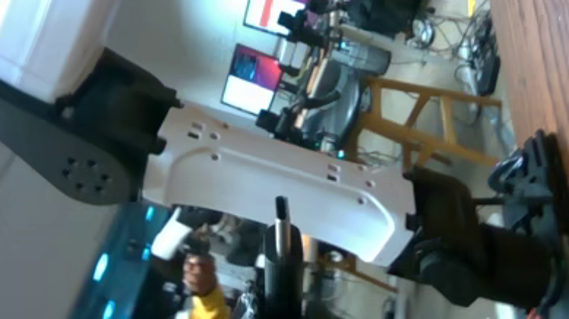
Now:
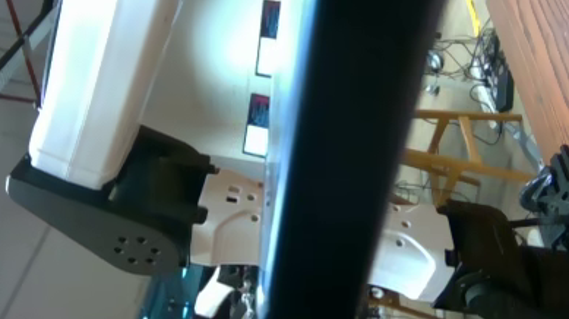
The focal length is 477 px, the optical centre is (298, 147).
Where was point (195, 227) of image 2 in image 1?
[151, 157]
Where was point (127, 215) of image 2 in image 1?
[79, 134]
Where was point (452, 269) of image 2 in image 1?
[411, 234]
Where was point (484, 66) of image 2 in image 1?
[473, 48]
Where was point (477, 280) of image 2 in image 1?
[434, 247]
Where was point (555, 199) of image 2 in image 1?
[522, 182]
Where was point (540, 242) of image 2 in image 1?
[501, 222]
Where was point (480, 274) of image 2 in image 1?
[438, 242]
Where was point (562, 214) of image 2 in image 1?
[527, 196]
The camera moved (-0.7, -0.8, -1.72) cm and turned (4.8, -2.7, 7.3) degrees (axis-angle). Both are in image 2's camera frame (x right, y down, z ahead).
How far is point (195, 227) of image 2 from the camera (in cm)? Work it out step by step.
Match in image 1: (151, 157)
Lens distortion: small
Corrected for the turn = (151, 157) rotated by (-4.8, 2.7, -7.3) degrees = (179, 214)
Disparity in x = 179 - 195 = -16 px
Pixels from centre = 179 - 298 = -119 px
Depth = (focal length * move right - pixels from centre * move ahead) / disparity = (477 * (-0.7) - (-119) * (-1.72)) / (-16) = (-333.9 - 204.68) / (-16) = -538.58 / (-16) = 33.7 cm
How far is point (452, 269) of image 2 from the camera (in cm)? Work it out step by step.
Match in image 1: (411, 234)
Lens distortion: small
Corrected for the turn = (411, 234) rotated by (-4.8, 2.7, -7.3) degrees = (450, 260)
Disparity in y = 260 - 269 = -9 px, too small to triangulate
Depth by eye ~ 35.6 cm
